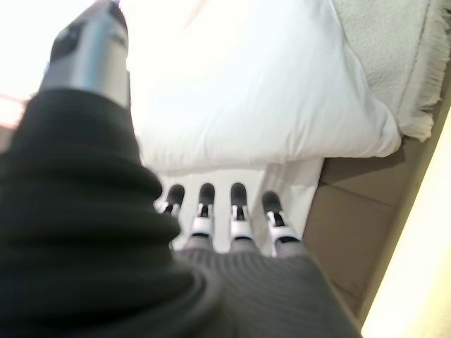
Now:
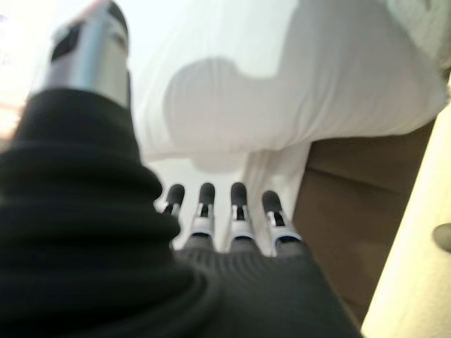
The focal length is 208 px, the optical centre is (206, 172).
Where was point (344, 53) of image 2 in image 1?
[320, 105]
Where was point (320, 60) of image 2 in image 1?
[303, 110]
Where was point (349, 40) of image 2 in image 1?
[323, 97]
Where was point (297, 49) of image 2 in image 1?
[289, 104]
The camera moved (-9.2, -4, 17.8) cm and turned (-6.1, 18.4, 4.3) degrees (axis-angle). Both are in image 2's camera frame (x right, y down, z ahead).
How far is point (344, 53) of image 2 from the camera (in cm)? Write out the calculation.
Same point in image 1: (320, 105)
Lens distortion: small
Corrected for the turn = (320, 105) rotated by (6.1, -18.4, -4.3) degrees = (241, 83)
Disparity in x = 241 - 344 = -103 px
Pixels from centre = 241 - 206 = 35 px
Depth = (focal length * move right - pixels from centre * move ahead) / disparity = (208 * (-9.2) - 35 * 17.8) / (-103) = (-1913.6 - 623) / (-103) = -2536.6 / (-103) = 24.6 cm
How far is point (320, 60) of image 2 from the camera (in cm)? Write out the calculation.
Same point in image 1: (303, 110)
Lens distortion: small
Corrected for the turn = (303, 110) rotated by (6.1, -18.4, -4.3) degrees = (227, 87)
Disparity in x = 227 - 320 = -93 px
Pixels from centre = 227 - 206 = 21 px
Depth = (focal length * move right - pixels from centre * move ahead) / disparity = (208 * (-9.2) - 21 * 17.8) / (-93) = (-1913.6 - 373.8) / (-93) = -2287.4 / (-93) = 24.6 cm
